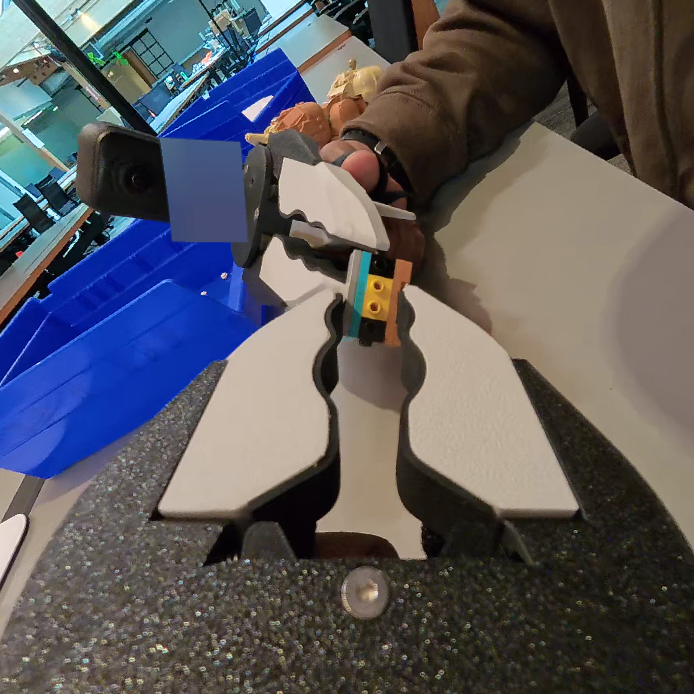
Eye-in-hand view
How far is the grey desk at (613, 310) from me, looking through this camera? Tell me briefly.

19.5 cm.

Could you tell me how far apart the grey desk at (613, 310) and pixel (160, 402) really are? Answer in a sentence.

It's about 35.2 cm.

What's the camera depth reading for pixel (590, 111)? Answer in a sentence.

Pixel (590, 111) sits about 81.3 cm away.

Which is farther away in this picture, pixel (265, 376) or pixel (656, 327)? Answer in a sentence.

That would be pixel (656, 327).

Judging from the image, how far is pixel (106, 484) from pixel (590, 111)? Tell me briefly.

~109.2 cm

